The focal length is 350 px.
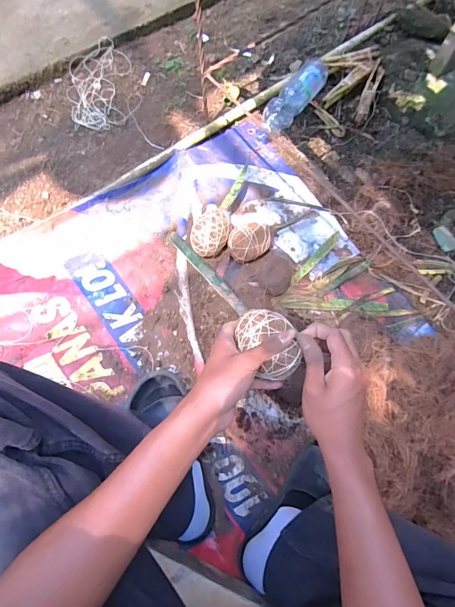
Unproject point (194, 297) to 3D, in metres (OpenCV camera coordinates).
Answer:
(-0.065, -0.011, 0.678)

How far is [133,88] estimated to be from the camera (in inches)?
34.57

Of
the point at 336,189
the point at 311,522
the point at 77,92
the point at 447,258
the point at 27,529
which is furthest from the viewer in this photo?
the point at 77,92

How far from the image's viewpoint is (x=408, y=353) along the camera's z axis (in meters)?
0.584

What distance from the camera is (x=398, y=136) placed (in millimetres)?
823

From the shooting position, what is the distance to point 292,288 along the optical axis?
2.298ft

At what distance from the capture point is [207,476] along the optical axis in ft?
1.964

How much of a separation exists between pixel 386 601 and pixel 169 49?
1137 millimetres

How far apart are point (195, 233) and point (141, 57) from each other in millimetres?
576

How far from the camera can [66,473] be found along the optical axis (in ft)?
1.034

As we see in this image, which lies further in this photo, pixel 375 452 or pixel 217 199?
pixel 217 199

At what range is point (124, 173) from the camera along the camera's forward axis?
30.48 inches

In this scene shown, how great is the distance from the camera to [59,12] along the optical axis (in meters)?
0.924

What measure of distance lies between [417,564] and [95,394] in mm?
523

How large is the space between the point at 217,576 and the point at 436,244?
72.1 centimetres

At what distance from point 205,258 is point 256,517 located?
1.503 ft

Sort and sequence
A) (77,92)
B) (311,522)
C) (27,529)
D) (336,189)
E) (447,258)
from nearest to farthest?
(27,529)
(311,522)
(447,258)
(336,189)
(77,92)

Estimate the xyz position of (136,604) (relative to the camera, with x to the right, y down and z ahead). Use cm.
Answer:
(-8.4, 27.9, 32.6)

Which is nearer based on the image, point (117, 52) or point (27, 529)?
point (27, 529)

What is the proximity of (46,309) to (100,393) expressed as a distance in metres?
0.201

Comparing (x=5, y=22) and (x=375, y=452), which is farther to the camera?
(x=5, y=22)

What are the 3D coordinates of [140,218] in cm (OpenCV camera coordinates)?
(-18.3, -18.0, 74.0)

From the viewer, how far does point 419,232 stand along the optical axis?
29.02 inches
